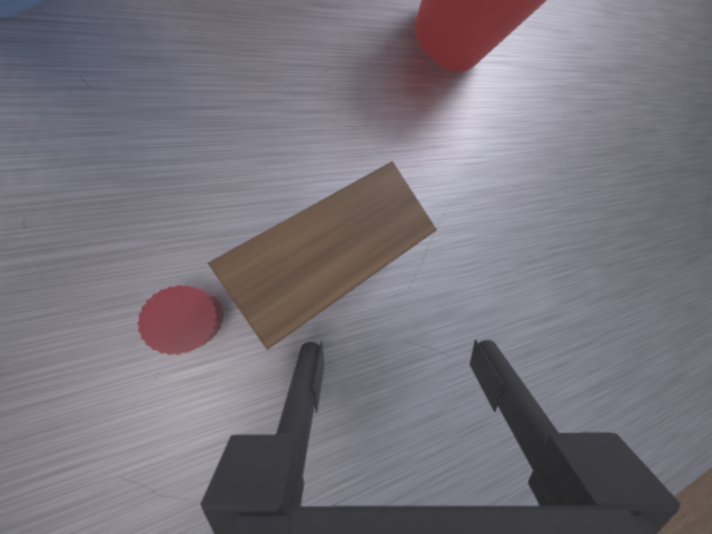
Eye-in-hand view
(1) Camera distance of the block located at (322, 253), in millimetres?
Solution: Around 107 mm
(2) Not the pixel distance, the real one: how far is the block located at (322, 253) from the cap located at (179, 319), in millimetres?
Solution: Around 75 mm
(3) Is pixel (241, 207) out past 300 mm from the camera? True or false?
Solution: False
